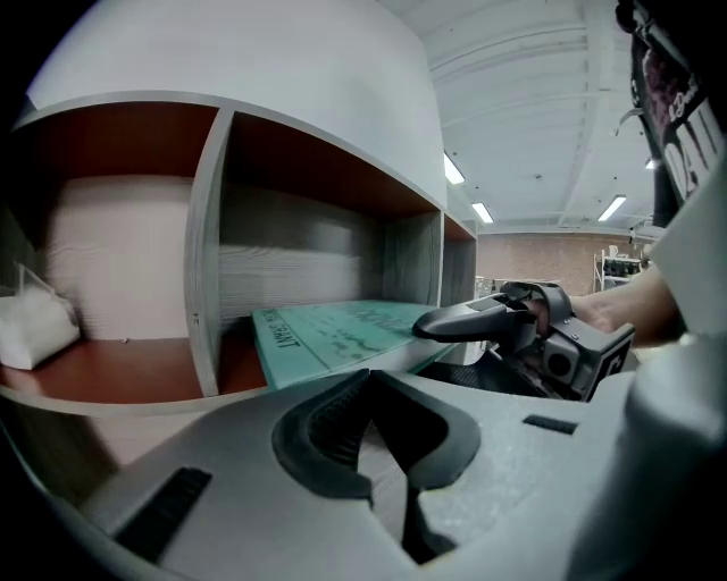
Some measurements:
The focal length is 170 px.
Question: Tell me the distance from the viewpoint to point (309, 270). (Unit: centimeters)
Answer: 26.0 centimeters

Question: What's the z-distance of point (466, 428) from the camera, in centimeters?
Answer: 4.6 centimeters

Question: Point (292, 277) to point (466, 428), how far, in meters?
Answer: 0.253 meters

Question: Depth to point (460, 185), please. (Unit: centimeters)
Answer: 268.2 centimeters

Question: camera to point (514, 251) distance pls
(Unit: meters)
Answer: 3.482 meters

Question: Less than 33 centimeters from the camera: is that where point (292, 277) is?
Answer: yes

